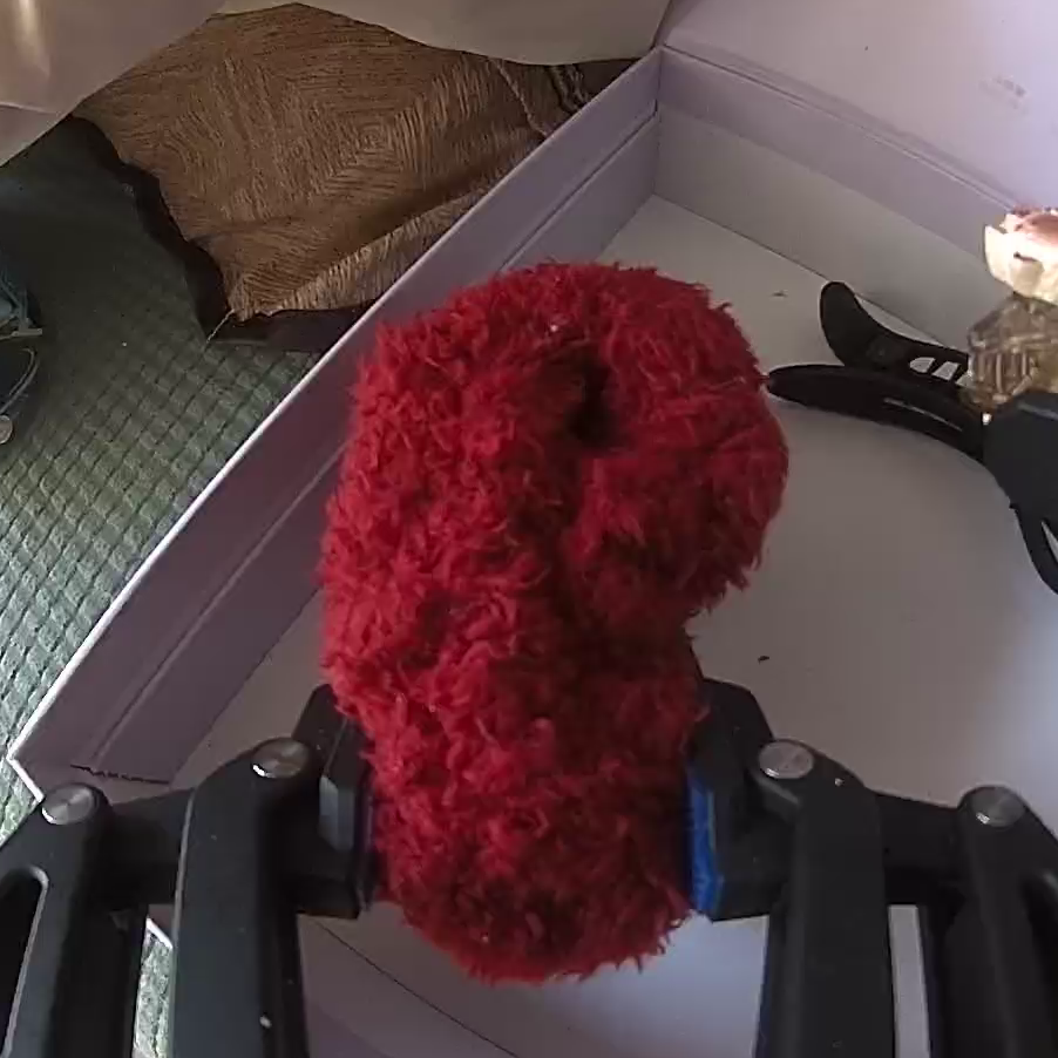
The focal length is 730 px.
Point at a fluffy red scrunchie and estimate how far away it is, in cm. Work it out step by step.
Position in the image: (567, 450)
Endpoints: (324, 568), (691, 652)
Apparent size = √((691 − 324)² + (652 − 568)²) = 376 px
Physical size ≈ 5.0 cm
Depth = focal length × physical size / apparent size = 730 × 5.0 / 376 = 9.7 cm
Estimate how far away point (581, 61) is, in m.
0.172
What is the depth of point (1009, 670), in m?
0.147
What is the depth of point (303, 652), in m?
0.157
